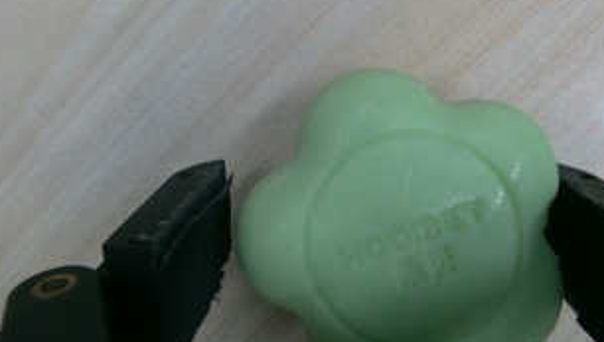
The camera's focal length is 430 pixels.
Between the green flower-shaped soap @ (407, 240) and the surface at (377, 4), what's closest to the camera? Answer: The green flower-shaped soap @ (407, 240)
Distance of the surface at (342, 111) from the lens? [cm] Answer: Around 6.9 centimeters
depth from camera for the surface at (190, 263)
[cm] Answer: Around 7.5 centimeters
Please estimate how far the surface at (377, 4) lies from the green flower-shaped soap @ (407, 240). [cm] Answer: Around 6.6 centimeters
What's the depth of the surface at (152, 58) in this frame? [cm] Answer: Around 11.5 centimeters
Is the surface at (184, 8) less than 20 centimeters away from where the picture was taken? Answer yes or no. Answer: Yes
